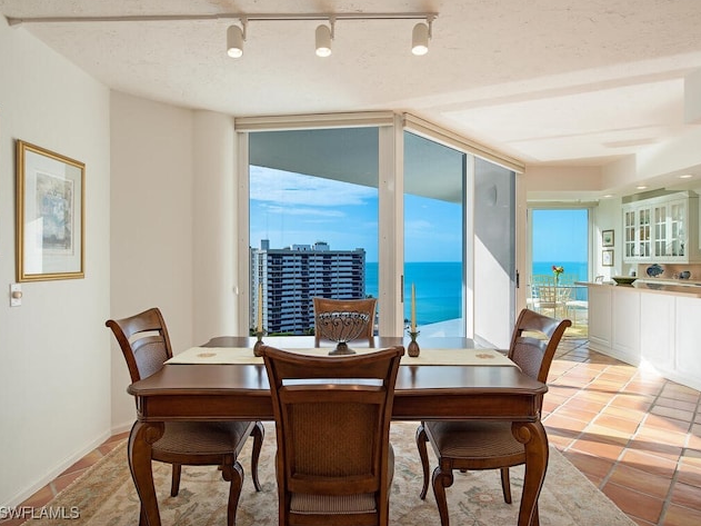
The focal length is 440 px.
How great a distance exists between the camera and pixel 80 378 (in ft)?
9.00

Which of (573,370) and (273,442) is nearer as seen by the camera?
(273,442)

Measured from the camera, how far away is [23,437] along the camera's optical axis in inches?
88.9

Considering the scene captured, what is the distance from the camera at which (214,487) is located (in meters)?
2.30

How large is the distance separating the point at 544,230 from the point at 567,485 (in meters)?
8.13

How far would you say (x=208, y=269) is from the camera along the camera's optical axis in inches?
139

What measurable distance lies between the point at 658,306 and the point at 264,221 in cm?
410

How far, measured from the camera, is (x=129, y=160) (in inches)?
124

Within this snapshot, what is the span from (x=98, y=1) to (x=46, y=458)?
2386 mm

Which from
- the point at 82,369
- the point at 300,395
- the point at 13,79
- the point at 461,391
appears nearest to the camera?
the point at 300,395

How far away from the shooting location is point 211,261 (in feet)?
11.6

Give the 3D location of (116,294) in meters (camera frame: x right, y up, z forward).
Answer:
(-1.67, -0.22, 3.10)

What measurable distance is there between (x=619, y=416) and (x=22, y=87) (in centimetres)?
444

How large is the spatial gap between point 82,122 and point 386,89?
6.66 feet

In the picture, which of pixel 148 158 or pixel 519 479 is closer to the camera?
pixel 519 479

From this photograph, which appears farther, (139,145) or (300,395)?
(139,145)

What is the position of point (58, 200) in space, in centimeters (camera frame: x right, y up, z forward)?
(-171, 36, 255)

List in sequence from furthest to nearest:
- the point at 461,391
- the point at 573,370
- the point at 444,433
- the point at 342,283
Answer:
the point at 573,370, the point at 342,283, the point at 444,433, the point at 461,391

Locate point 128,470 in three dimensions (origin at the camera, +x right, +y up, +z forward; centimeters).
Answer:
(-127, -119, 250)

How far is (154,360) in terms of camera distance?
2114 mm

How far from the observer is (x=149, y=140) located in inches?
128

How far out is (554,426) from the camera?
125 inches

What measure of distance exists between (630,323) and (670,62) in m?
3.23
